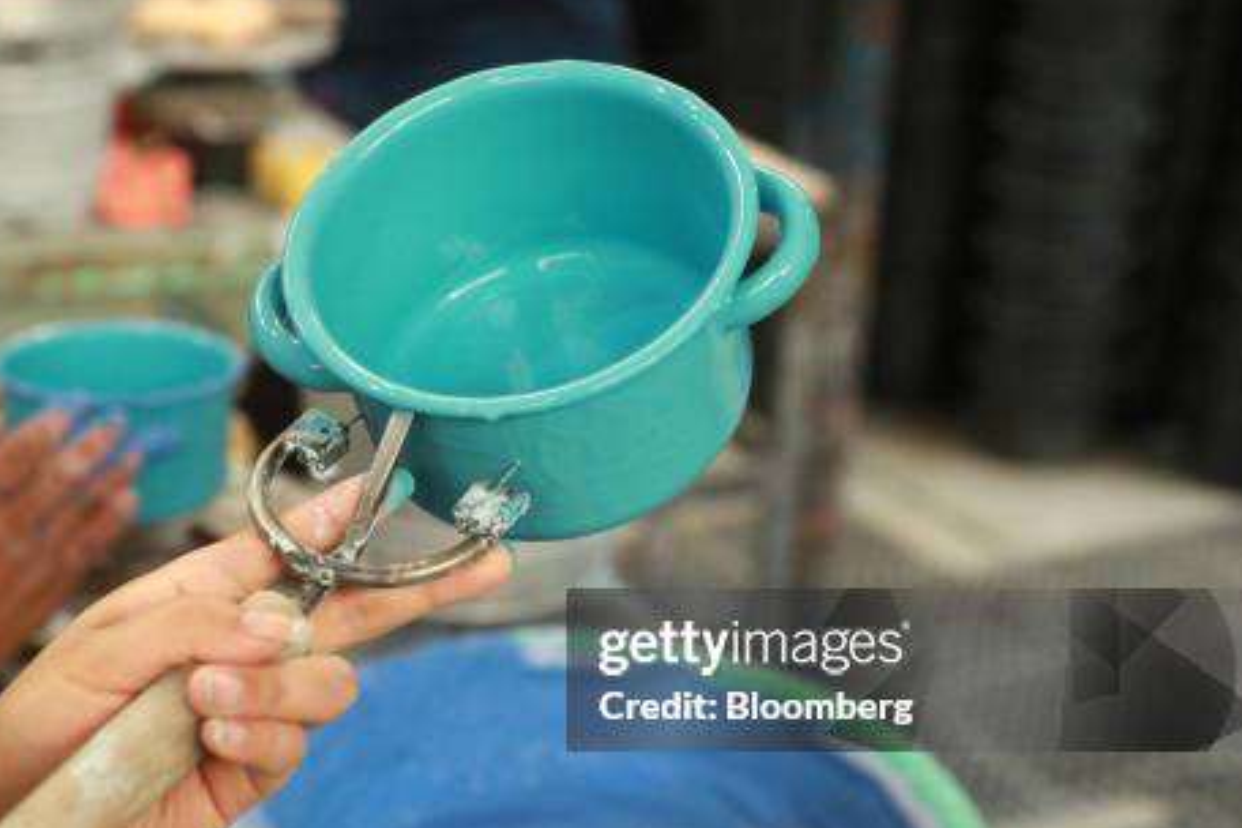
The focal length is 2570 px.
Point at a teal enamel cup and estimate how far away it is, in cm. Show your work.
Location: (540, 287)
Endpoints: (257, 298), (807, 271)
Span in pixels = √((807 - 257)² + (298 - 271)²) = 551 px
Real span ≈ 16.0 cm
Distance from the camera = focal length × real span / span in pixels = 2570 × 16.0 / 551 = 74.6 cm
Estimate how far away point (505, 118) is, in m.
0.750
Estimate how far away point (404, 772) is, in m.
0.982
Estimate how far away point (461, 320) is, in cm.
77.4
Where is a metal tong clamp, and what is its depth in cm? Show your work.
Location: (344, 559)
Endpoints: (249, 491), (507, 532)
Span in pixels = √((507 - 249)² + (532 - 491)²) = 261 px
Real span ≈ 7.3 cm
Distance from the camera = focal length × real span / span in pixels = 2570 × 7.3 / 261 = 71.9 cm
